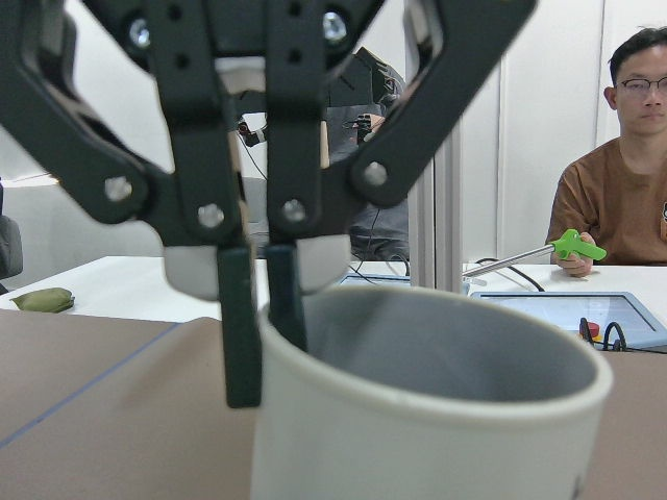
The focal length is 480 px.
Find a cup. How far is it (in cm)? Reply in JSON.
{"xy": [369, 411], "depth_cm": 8.6}
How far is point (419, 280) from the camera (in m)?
0.587
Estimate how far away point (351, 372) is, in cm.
16.0
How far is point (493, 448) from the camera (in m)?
0.086
